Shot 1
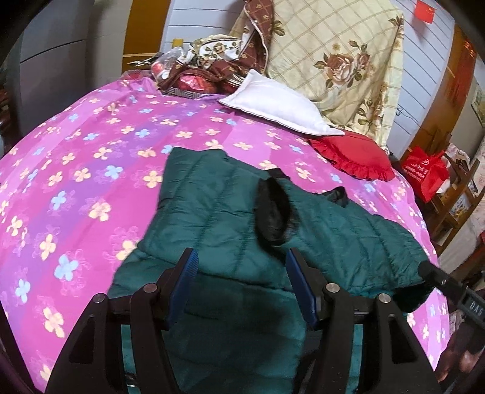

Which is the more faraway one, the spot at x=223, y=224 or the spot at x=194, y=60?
spot at x=194, y=60
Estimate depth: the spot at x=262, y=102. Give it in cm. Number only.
56.5
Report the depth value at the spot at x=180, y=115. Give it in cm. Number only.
48.1
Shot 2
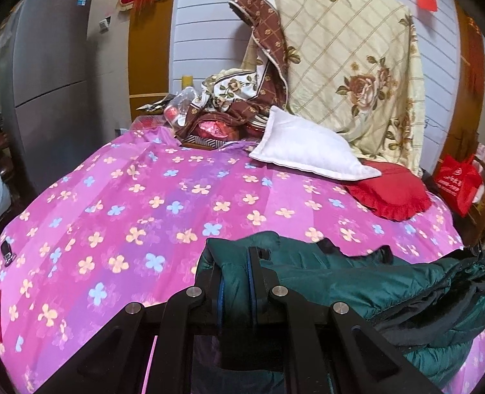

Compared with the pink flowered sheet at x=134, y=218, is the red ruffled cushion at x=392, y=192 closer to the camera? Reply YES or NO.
NO
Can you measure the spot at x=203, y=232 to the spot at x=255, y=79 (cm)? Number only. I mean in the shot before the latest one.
74.0
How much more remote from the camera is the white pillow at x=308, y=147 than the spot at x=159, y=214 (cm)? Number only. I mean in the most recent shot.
20.8
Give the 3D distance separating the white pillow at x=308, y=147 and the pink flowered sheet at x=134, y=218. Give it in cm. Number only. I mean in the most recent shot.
54.9
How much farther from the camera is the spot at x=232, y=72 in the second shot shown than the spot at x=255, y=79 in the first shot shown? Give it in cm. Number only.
11.7
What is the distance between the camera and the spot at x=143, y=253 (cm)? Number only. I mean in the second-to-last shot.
17.6
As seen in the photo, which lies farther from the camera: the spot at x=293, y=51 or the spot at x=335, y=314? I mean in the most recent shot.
spot at x=293, y=51
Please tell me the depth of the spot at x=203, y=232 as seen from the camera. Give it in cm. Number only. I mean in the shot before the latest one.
19.5
